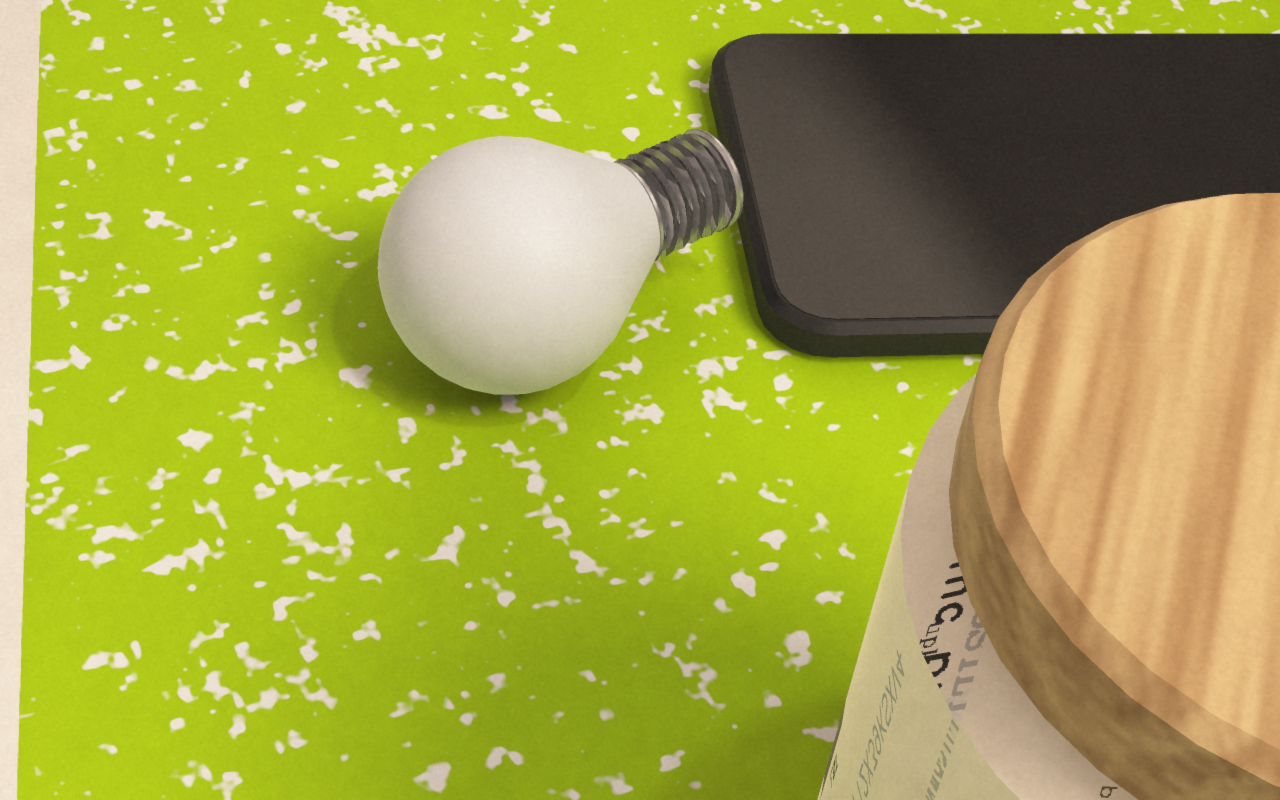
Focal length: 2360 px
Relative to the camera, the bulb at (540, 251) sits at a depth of 336 mm.
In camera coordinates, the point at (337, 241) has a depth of 382 mm.
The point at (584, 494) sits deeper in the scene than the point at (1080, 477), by 139 mm.
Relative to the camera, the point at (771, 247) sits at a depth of 380 mm.
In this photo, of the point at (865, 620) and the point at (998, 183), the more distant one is the point at (998, 183).
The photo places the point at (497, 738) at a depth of 320 mm.
